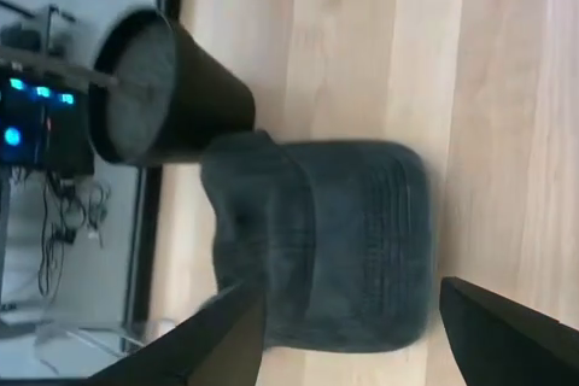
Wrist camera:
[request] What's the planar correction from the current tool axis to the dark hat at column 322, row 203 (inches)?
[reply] left 0.2 / down 0.8
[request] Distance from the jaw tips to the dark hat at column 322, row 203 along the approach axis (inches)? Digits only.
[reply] 5.9
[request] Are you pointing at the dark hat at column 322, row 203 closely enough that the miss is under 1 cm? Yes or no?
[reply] no
